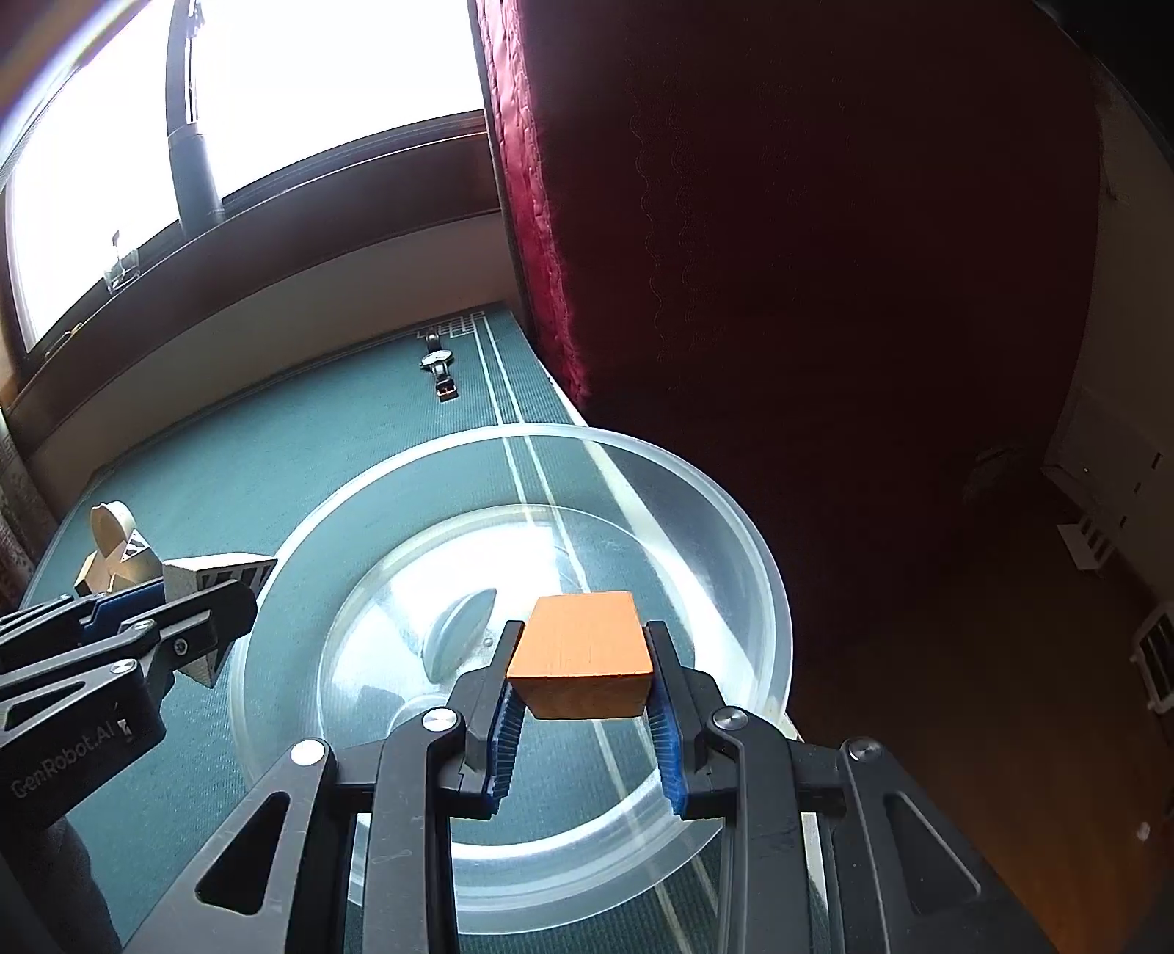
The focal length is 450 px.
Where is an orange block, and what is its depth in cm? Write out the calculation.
Pixel: (580, 660)
Endpoints: (512, 659), (648, 653)
Size in pixels = √((648 - 512)² + (659 - 653)²) = 136 px
True size ≈ 3.0 cm
Depth = focal length · true size / size in pixels = 450 · 3.0 / 136 = 9.9 cm
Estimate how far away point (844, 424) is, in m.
0.441
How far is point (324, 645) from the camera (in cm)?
18.5
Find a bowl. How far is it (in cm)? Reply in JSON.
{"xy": [393, 591], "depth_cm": 20.8}
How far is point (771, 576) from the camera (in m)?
0.154
